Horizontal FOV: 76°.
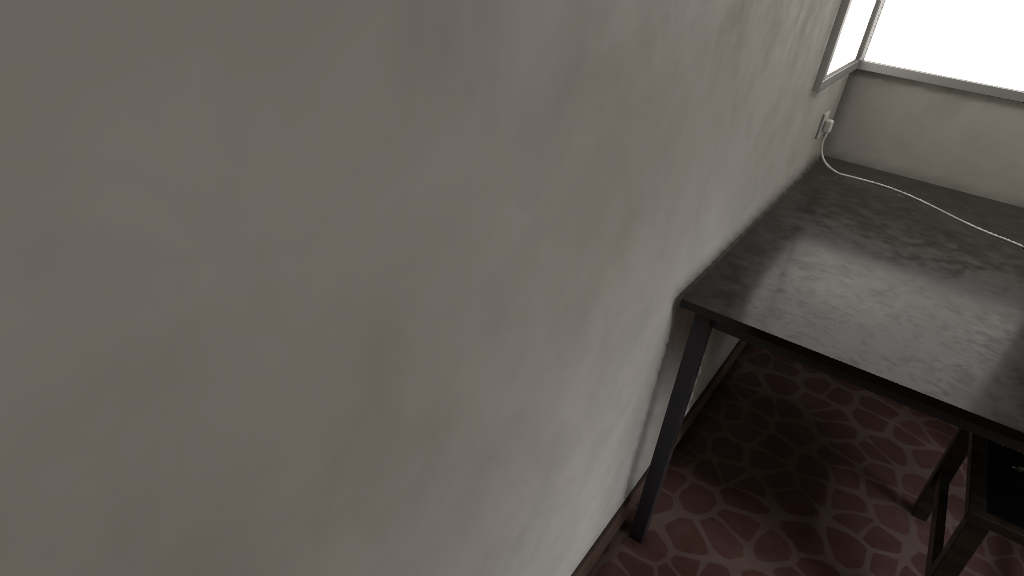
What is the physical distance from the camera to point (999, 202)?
2149 mm

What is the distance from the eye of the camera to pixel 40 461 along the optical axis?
328 mm

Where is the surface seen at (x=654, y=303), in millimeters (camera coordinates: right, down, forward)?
(263, 29, 1217)

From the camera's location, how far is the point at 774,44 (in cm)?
126.1

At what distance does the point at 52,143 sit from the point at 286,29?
131 millimetres

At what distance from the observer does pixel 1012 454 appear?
148.0cm

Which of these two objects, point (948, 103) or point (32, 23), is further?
point (948, 103)

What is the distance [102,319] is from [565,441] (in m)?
0.825

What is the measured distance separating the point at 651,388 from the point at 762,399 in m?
0.982

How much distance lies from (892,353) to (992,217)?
1131mm

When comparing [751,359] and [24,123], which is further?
[751,359]

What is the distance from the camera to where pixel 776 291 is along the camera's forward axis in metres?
1.398

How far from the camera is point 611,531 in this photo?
162.4cm

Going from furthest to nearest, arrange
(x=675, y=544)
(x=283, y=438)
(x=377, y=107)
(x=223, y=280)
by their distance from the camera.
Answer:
(x=675, y=544) > (x=283, y=438) > (x=377, y=107) > (x=223, y=280)

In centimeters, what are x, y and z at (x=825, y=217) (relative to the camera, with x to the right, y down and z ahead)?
(87.2, -19.6, 183.1)

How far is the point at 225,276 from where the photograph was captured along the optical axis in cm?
38.1

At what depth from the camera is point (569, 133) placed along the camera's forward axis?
2.229 feet

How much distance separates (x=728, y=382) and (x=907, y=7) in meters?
1.360

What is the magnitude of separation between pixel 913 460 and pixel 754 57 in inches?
61.20

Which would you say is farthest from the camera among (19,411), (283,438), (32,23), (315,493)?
(315,493)

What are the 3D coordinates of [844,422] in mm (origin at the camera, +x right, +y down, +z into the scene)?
(1113, 450, 2204)

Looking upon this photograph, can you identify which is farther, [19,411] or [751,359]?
[751,359]

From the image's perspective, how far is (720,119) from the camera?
1.137 m
